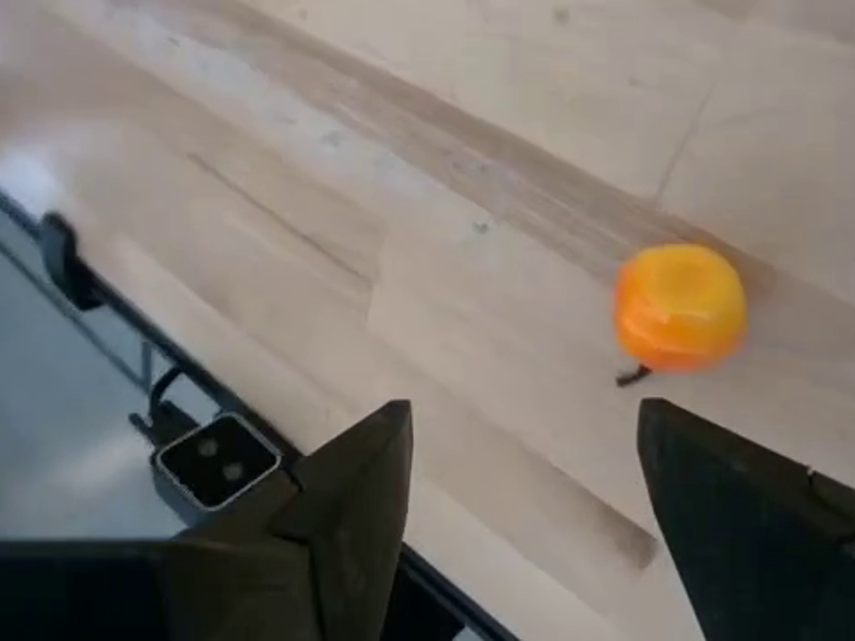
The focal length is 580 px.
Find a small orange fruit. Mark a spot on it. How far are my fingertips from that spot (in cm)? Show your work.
Where the fingertips would meet: pixel (525, 425), depth ≈ 10.9 cm
Small orange fruit: pixel (681, 307), depth ≈ 12.9 cm
Forward = object depth − fingertip depth = 12.9 − 10.9 = 2.0 cm
Right of the fingertips ≈ 3.7 cm
Down from the fingertips ≈ -2.3 cm
Straight-line distance = √(forward² + right² + down²) = √(2.0² + 3.7² + (-2.3)²) = 4.8 cm
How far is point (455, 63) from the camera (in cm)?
16.7
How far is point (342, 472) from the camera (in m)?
0.075
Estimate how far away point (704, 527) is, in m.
0.082
